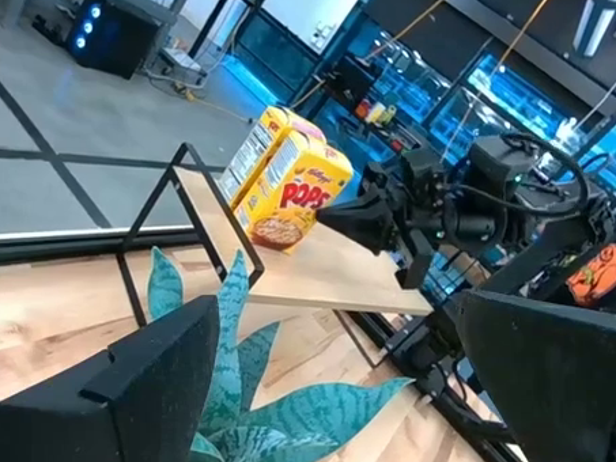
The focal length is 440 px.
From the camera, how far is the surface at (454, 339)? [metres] 0.773 metres
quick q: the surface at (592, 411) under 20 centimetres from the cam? yes
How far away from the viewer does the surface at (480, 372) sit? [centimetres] 9.6 centimetres
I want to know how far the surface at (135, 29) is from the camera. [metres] 2.596 metres
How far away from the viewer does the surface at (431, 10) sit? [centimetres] 333.0 centimetres
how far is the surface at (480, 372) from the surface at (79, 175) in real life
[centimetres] 199.4 centimetres
